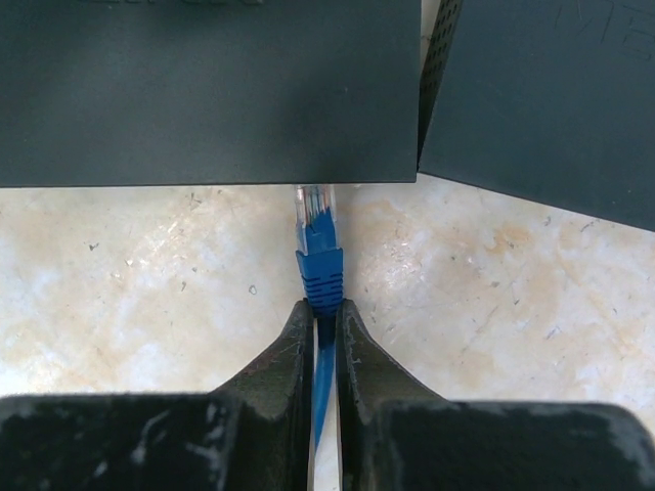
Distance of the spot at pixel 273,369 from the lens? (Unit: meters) 0.087 meters
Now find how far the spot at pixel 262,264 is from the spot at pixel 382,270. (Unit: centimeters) 4.0 centimeters
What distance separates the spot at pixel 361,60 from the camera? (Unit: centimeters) 11.4 centimeters
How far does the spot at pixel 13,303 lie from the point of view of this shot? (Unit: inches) 5.7 inches
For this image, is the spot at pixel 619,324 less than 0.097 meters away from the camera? no
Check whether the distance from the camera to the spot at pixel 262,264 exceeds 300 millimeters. no
